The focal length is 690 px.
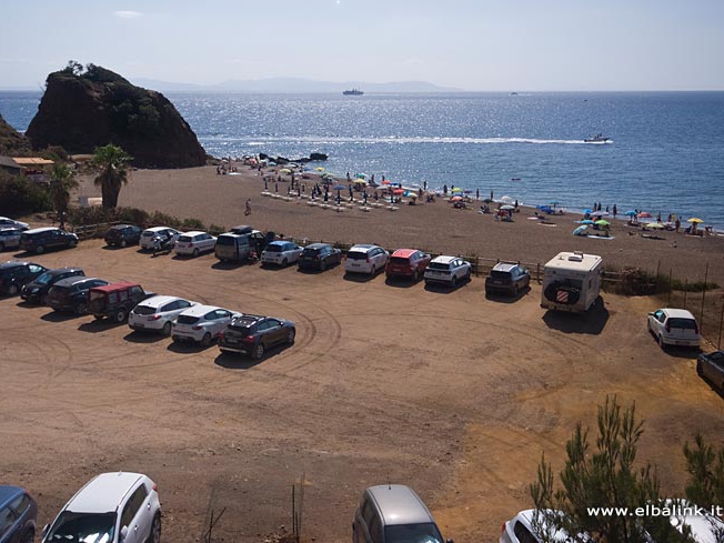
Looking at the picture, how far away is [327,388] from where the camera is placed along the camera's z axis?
60.3 feet

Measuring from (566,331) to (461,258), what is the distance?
880 centimetres

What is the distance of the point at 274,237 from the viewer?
37.3 metres

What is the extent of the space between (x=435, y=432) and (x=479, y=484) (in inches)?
96.0

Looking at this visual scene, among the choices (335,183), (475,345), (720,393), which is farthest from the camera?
(335,183)

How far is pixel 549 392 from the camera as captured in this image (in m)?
18.7

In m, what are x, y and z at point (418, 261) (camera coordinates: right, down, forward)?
(2.47, -0.44, 30.89)

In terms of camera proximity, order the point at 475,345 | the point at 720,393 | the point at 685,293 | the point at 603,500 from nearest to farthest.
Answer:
the point at 603,500 → the point at 720,393 → the point at 475,345 → the point at 685,293

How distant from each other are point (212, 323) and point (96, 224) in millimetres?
21705

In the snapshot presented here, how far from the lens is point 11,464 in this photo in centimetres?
1321

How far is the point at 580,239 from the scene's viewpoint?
4959 cm

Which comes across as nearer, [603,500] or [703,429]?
[603,500]

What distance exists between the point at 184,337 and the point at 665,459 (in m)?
13.8

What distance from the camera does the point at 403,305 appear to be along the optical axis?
88.1 feet

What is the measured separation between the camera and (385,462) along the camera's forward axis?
14106 mm

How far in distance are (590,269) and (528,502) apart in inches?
539

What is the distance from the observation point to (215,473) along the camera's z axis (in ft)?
43.1

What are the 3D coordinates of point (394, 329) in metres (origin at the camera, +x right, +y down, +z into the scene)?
(1.11, 1.98, 23.86)

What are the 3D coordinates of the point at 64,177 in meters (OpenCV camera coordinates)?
(-18.30, -5.82, 41.80)

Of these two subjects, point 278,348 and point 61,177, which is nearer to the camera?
point 278,348

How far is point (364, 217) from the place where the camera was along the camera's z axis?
2232 inches

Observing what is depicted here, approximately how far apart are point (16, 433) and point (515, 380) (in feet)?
41.7

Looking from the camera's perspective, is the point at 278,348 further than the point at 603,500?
Yes
